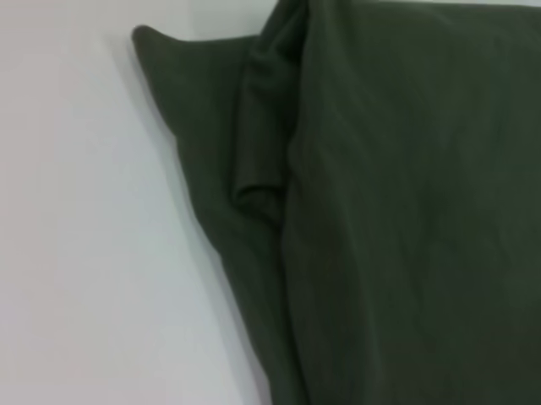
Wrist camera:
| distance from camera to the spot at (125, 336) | 18.6 cm |
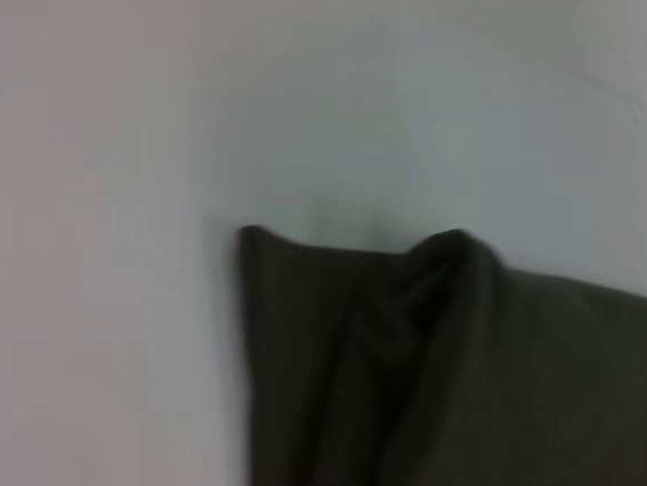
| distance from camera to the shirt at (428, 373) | 25.6 cm |
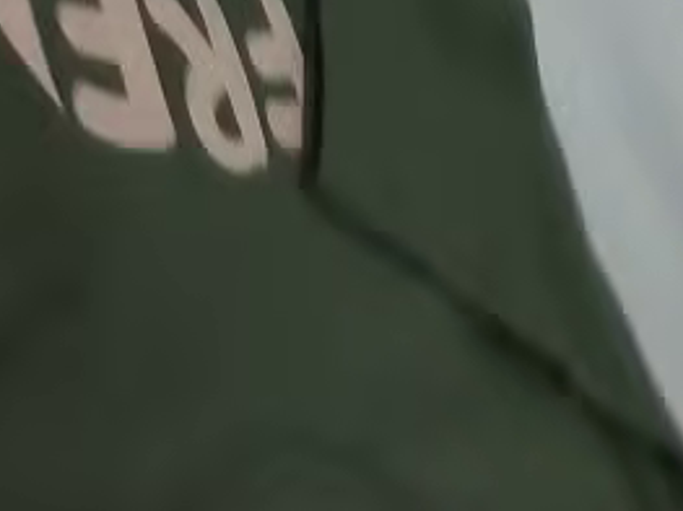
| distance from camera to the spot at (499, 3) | 52.7 cm |
